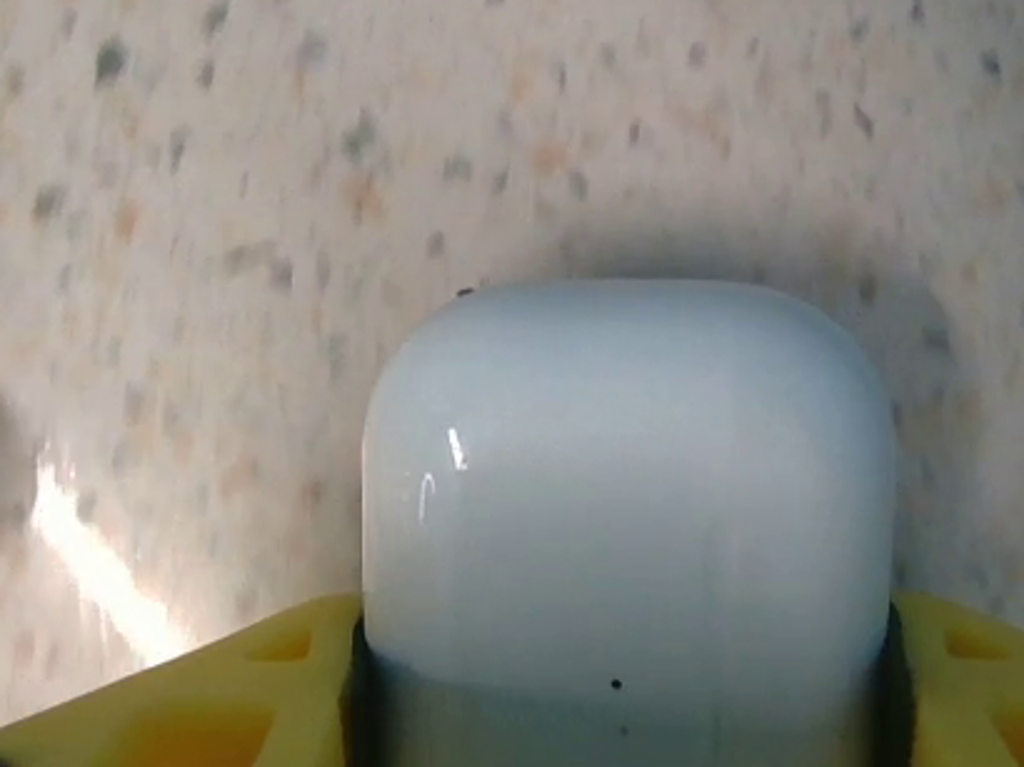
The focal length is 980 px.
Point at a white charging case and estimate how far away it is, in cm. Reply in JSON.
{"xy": [628, 480], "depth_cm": 7.3}
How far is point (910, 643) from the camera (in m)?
0.079
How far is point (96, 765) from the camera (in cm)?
6.4
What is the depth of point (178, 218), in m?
0.100
